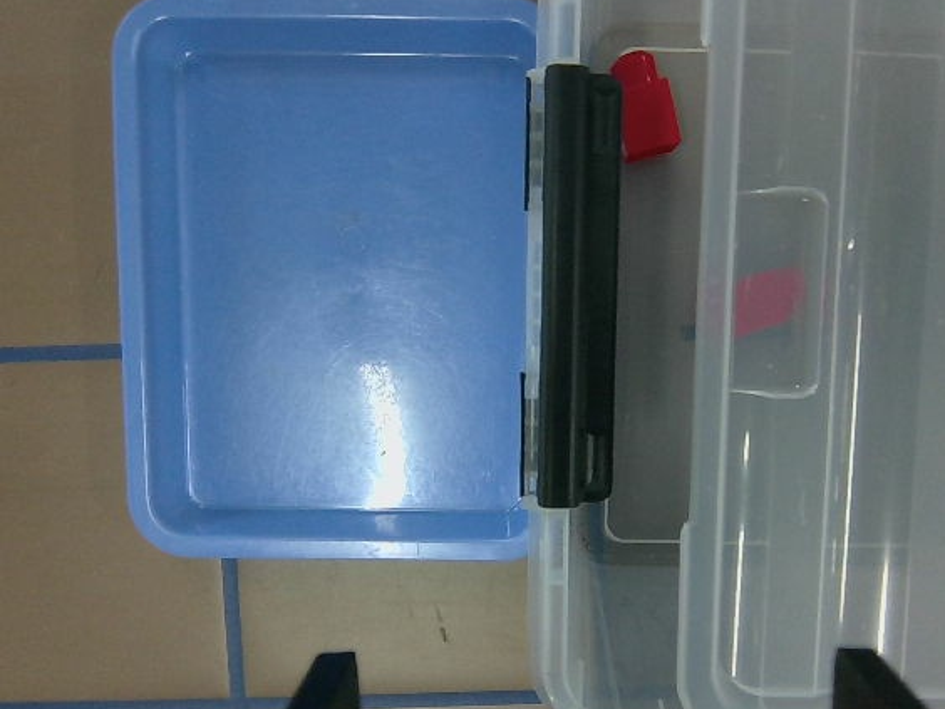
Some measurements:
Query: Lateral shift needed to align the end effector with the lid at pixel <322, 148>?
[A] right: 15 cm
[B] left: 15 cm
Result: B
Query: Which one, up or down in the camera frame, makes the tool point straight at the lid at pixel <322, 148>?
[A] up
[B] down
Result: A
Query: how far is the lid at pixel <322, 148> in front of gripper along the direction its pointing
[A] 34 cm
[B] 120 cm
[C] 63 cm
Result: A
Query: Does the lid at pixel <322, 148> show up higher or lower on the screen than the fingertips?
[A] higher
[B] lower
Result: A
